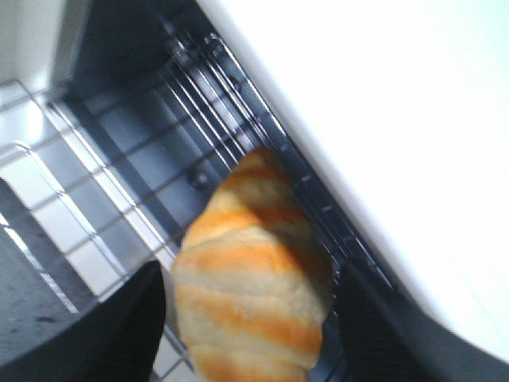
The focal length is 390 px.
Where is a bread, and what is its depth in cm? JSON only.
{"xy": [255, 286], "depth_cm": 16.6}
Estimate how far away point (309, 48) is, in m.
0.096
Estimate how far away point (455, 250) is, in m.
0.106
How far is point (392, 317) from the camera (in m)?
0.081
